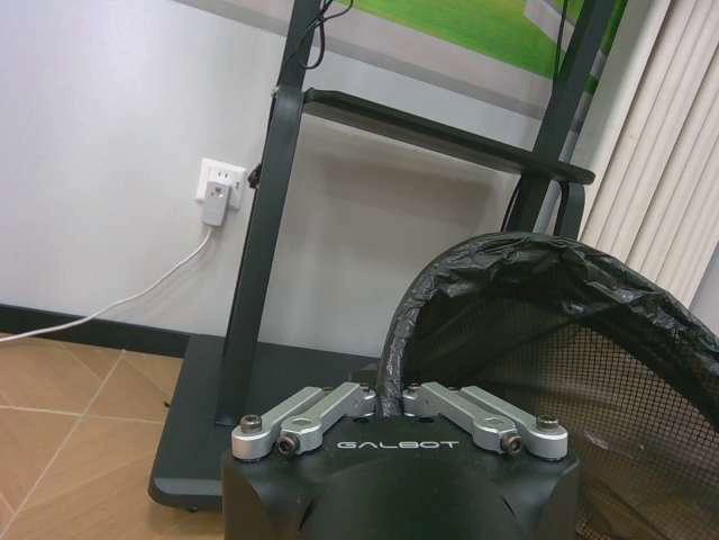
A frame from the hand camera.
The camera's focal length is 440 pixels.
**How much is the distance from point (108, 117) to point (354, 237) in mm?**
527 mm

**How much is the distance from point (498, 138) to point (425, 59) in mm?**
234 mm

**How much is the distance from point (189, 77) to point (146, 43) in mm?**
87 mm

**Range to point (498, 138) in mm?**
969 mm

**Who is nearer to the camera, point (354, 237) or point (134, 75)?**
point (134, 75)

**please estimate depth for point (189, 77)
Give it in mm.**
820 mm

**Give me the range from the camera to point (108, 117). Give it in mm.**
814 mm

